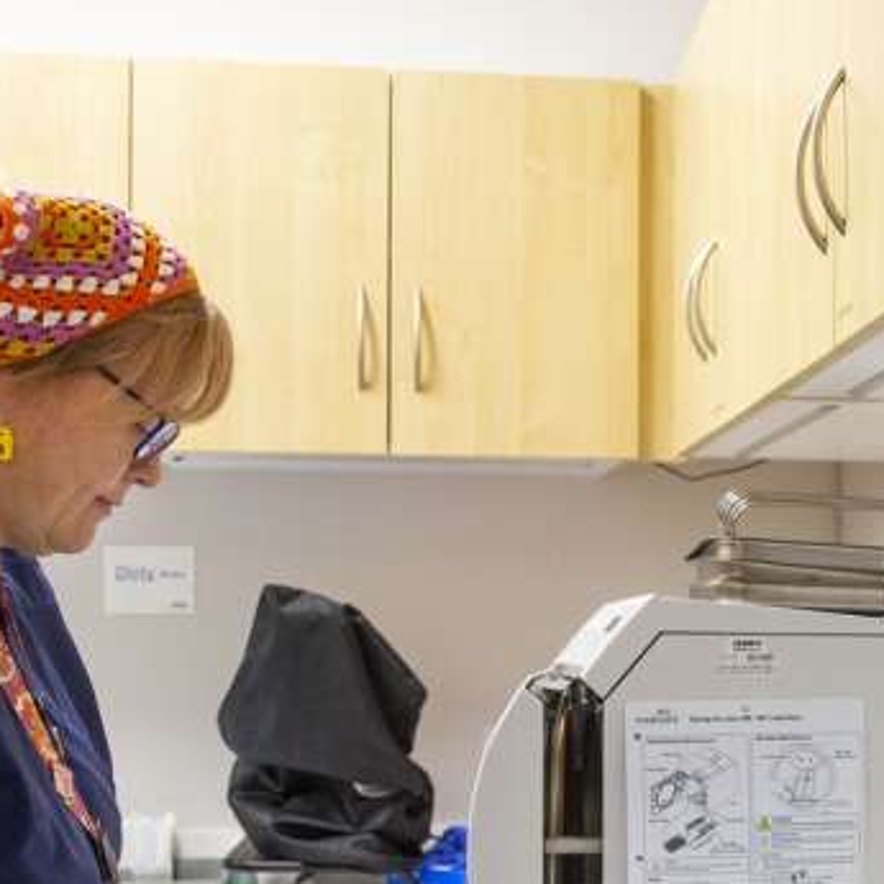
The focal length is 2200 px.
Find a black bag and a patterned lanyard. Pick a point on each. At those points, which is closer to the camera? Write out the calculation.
Black bag: pixel (326, 739), depth ≈ 246.4 cm
Patterned lanyard: pixel (19, 703), depth ≈ 137.9 cm
Comparison: 137.9 < 246.4
Closer to the camera: patterned lanyard
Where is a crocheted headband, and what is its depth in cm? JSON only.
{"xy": [34, 285], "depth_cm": 132.0}
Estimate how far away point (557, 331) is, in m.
2.525
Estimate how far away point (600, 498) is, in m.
2.845
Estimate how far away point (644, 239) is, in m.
2.551
